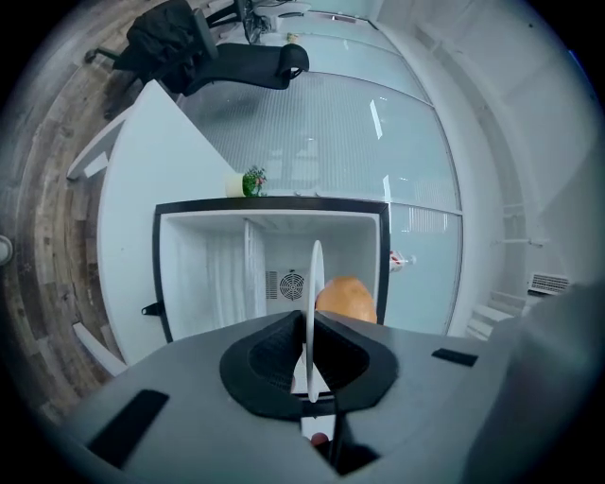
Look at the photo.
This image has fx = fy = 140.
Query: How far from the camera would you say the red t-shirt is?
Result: No red t-shirt in this image
